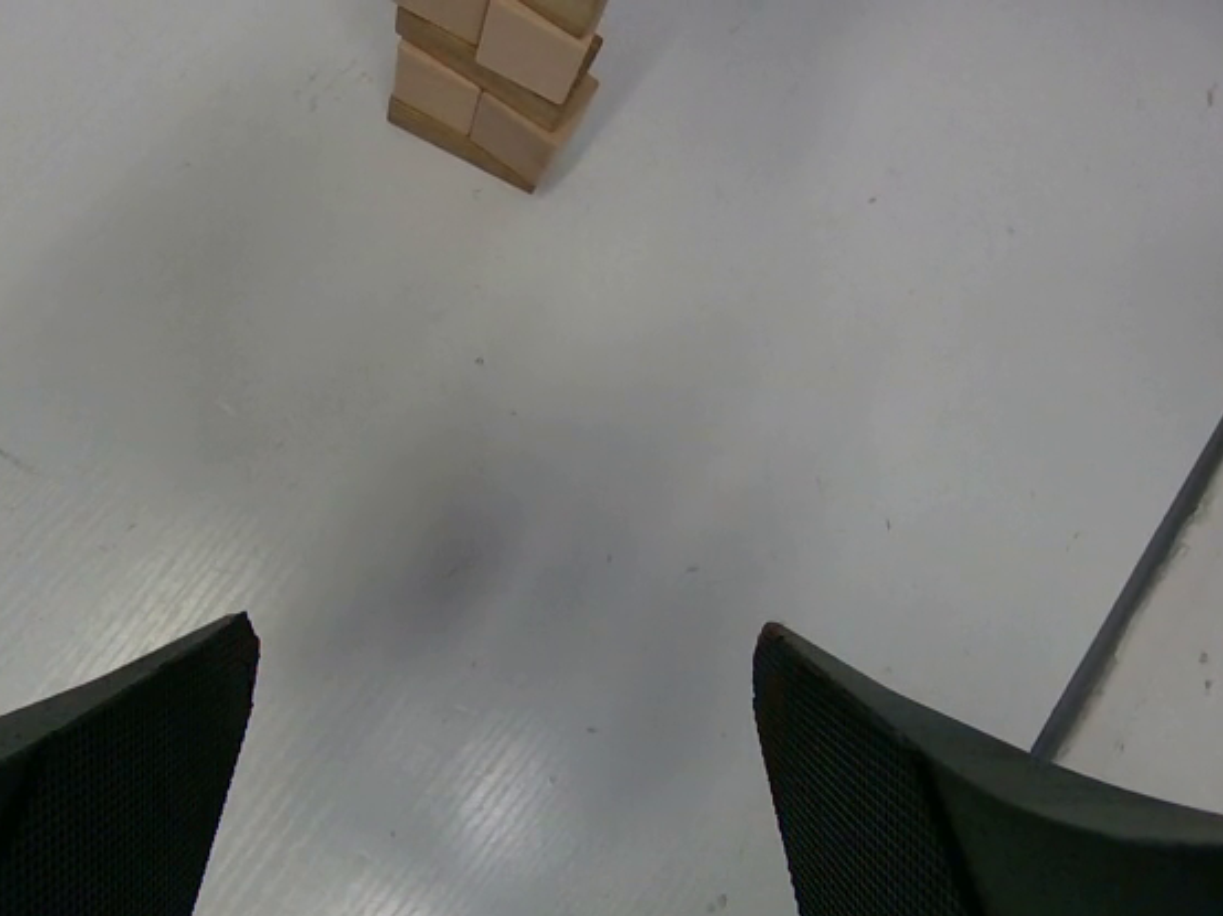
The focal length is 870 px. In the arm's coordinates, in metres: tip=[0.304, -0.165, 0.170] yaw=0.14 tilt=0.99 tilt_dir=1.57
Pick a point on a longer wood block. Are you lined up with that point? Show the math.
Longer wood block: at (431, 38)
Where the gripper would land if lowered vertically: (426, 624)
Gap right in the image ≈ -0.007 m
Gap up in the image ≈ 0.182 m
Image right, in the arm's axes = (cos(yaw), sin(yaw)) = (cos(0.14), sin(0.14)) = (0.990, 0.140)
Image up, in the arm's axes = (-sin(yaw), cos(yaw)) = (-0.140, 0.990)
Move = gap right · image right + gap up · image up = -0.007 · (0.990, 0.140) + 0.182 · (-0.140, 0.990) = (-0.032, 0.179) m
Goal = tip + move = (0.304, -0.165) + (-0.032, 0.179) = (0.272, 0.014) m
Distance to move = √((-0.032)² + 0.179²) = 0.182 m
Lined up (within 0.02 m)? 0.182 ≥ 0.02, so no
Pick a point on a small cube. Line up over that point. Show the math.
Small cube: at (504, 133)
Where the gripper would land if lowered vertically: (426, 624)
Gap right in the image ≈ 0.019 m
Gap up in the image ≈ 0.167 m
Image right, in the arm's axes = (cos(yaw), sin(yaw)) = (cos(0.14), sin(0.14)) = (0.990, 0.140)
Image up, in the arm's axes = (-sin(yaw), cos(yaw)) = (-0.140, 0.990)
Move = gap right · image right + gap up · image up = 0.019 · (0.990, 0.140) + 0.167 · (-0.140, 0.990) = (-0.005, 0.168) m
Goal = tip + move = (0.304, -0.165) + (-0.005, 0.168) = (0.299, 0.003) m
Distance to move = √((-0.005)² + 0.168²) = 0.168 m
Already lined up (within 0.02 m)? 0.168 ≥ 0.02, so no
